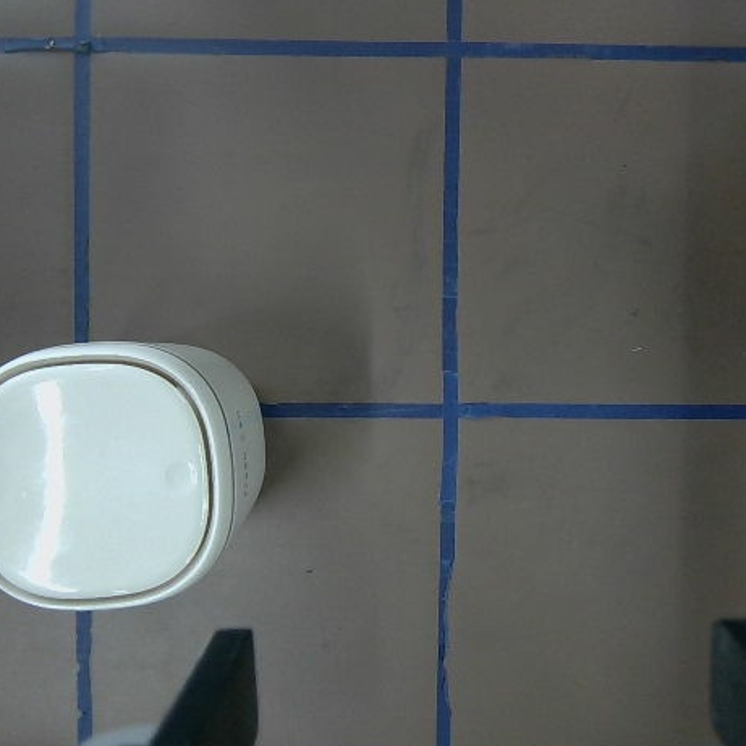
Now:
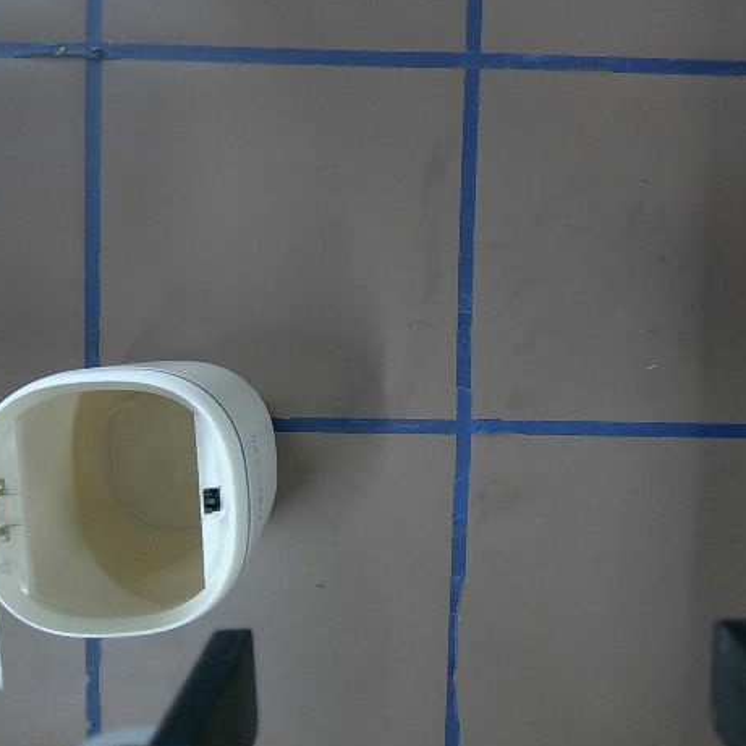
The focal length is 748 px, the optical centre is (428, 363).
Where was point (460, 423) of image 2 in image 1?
[447, 407]
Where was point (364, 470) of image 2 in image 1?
[352, 454]
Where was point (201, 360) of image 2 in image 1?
[189, 344]
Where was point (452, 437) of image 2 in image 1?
[439, 421]
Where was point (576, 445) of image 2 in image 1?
[563, 428]
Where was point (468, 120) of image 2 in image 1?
[450, 108]
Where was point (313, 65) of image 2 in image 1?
[297, 56]
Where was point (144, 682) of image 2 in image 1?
[135, 670]
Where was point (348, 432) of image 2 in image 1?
[336, 417]
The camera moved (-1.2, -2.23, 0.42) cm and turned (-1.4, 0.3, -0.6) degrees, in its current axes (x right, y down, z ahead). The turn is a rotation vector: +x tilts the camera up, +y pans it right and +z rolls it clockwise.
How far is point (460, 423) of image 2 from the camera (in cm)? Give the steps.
In image 1: (447, 407)
Lens distortion: small
Without the rotation = (447, 407) rotated by (1.4, -0.3, 0.6) degrees = (443, 389)
Disparity in y = 389 - 423 = -34 px
Pixels from centre = 389 - 363 = 26 px
Depth = (focal length * move down - pixels from centre * move ahead) / disparity = (748 * (-2.23) - 26 * 0.42) / (-34) = (-1668.04 - 10.92) / (-34) = -1678.96 / (-34) = 49.4 cm
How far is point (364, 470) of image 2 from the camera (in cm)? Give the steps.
In image 1: (352, 454)
Lens distortion: small
Without the rotation = (352, 454) rotated by (1.4, -0.3, 0.6) degrees = (347, 435)
Disparity in y = 435 - 470 = -35 px
Pixels from centre = 435 - 363 = 72 px
Depth = (focal length * move down - pixels from centre * move ahead) / disparity = (748 * (-2.23) - 72 * 0.42) / (-35) = (-1668.04 - 30.24) / (-35) = -1698.28 / (-35) = 48.5 cm
